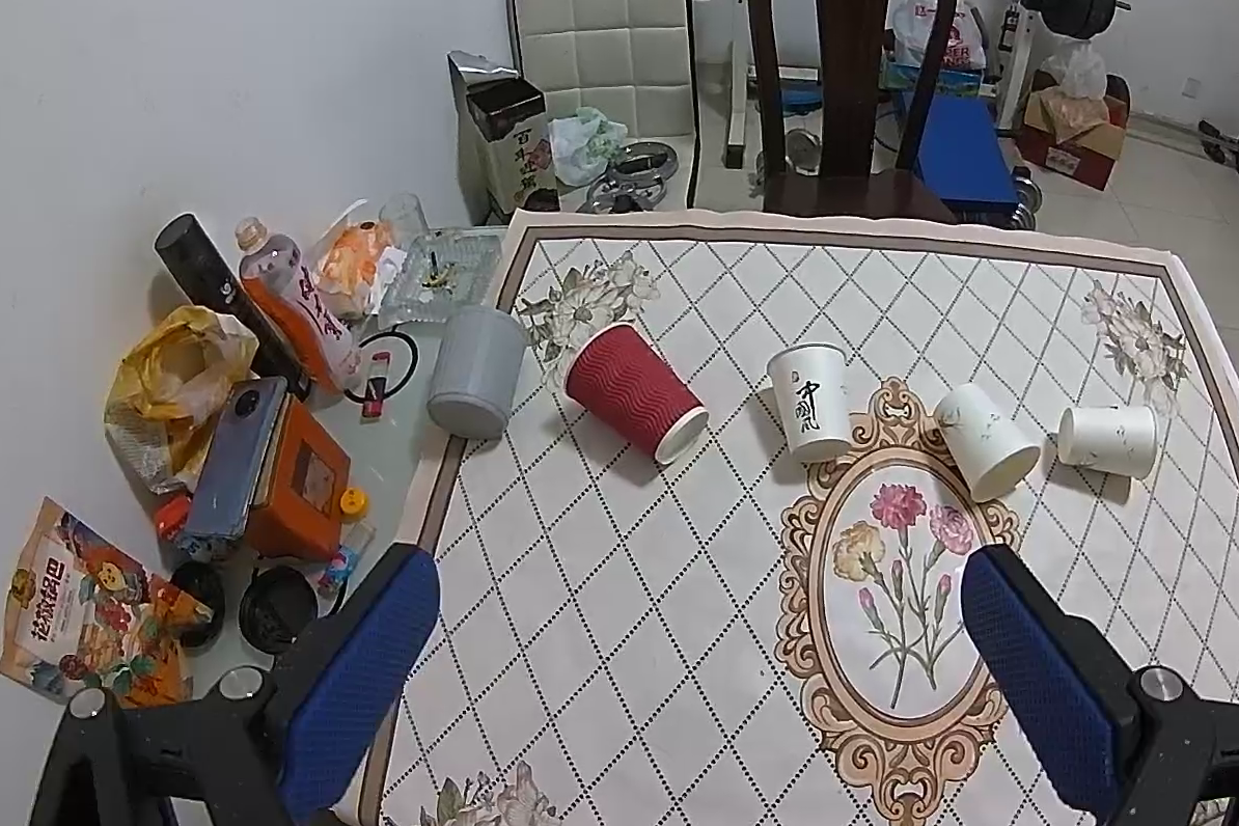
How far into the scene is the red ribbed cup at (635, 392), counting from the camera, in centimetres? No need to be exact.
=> about 53 centimetres
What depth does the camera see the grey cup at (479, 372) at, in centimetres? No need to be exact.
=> about 55 centimetres
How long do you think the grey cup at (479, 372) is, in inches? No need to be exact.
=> about 5 inches
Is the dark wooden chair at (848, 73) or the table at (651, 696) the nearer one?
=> the table
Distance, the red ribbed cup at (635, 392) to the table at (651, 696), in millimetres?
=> about 248 millimetres
